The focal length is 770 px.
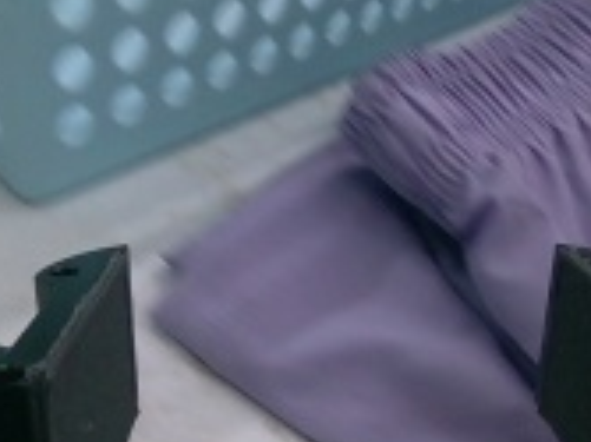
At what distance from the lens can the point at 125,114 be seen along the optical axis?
19.2cm

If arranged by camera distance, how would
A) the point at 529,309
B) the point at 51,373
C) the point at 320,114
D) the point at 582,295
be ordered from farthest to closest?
the point at 320,114
the point at 529,309
the point at 582,295
the point at 51,373

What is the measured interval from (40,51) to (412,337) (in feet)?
0.329

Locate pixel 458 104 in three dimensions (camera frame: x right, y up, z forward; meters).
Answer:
(0.041, 0.029, 0.198)

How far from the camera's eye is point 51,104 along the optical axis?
0.173m

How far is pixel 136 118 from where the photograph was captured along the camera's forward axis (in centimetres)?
19.5

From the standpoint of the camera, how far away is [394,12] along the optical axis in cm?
25.3

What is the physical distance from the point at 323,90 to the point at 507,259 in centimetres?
11.0

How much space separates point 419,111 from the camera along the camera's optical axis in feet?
0.613

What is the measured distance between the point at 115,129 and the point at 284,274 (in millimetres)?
57

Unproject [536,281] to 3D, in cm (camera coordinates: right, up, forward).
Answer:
(5.0, -1.3, 16.0)

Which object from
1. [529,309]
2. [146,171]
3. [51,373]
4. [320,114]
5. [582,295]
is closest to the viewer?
[51,373]

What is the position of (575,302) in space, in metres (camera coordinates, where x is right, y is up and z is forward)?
(0.037, -0.011, 0.103)

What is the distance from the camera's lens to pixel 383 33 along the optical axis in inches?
10.11

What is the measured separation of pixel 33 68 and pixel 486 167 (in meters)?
0.100

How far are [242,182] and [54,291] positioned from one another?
0.410 ft

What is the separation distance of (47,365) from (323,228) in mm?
115

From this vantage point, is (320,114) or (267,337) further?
(320,114)

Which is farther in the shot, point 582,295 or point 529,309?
point 529,309

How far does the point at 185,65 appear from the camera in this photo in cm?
19.6

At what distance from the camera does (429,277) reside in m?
0.183

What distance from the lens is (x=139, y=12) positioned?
0.573ft

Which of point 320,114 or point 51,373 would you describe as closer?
point 51,373
